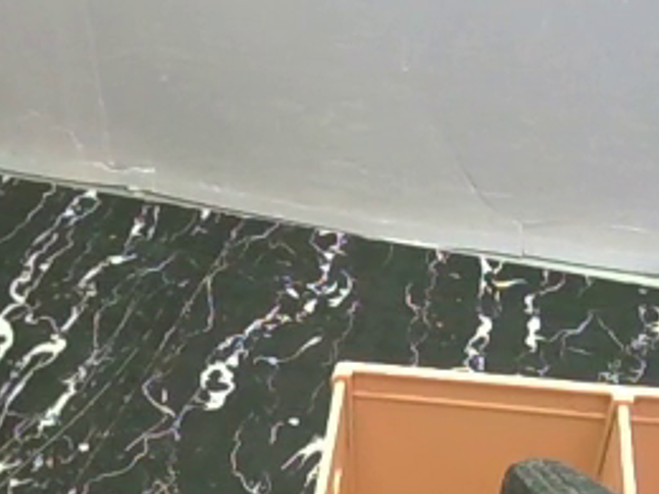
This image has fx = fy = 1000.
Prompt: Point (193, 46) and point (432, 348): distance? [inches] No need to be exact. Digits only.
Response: 11

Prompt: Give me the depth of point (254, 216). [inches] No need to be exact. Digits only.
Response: 32

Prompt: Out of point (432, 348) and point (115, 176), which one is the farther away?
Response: point (115, 176)

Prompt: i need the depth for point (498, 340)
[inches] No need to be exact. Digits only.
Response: 27

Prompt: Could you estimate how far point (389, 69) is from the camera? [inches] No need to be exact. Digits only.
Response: 29

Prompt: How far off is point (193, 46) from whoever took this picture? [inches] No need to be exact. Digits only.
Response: 30

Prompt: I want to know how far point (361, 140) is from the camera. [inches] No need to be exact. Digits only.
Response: 30

